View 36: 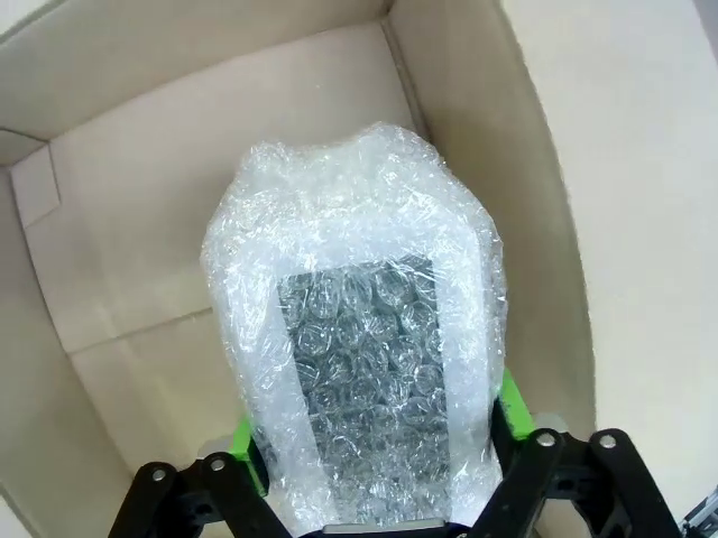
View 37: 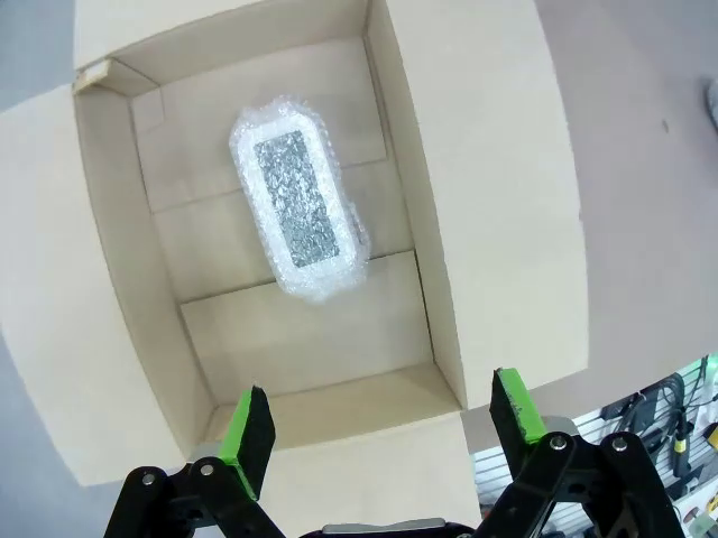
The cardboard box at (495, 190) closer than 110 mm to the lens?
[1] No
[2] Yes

1

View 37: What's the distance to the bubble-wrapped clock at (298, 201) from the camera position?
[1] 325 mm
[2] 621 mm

1

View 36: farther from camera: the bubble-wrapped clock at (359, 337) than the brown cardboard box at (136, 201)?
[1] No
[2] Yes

1

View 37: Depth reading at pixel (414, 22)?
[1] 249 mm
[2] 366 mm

1

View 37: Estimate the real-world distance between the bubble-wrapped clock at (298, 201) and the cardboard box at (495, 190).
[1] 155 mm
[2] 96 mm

1

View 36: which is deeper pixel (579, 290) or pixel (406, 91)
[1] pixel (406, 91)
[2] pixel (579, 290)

1

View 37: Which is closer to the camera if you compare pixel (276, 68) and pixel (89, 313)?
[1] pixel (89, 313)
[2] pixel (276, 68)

1

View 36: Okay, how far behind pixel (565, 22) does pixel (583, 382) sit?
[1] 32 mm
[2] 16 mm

1

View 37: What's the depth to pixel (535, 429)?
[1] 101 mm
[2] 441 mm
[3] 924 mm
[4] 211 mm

1

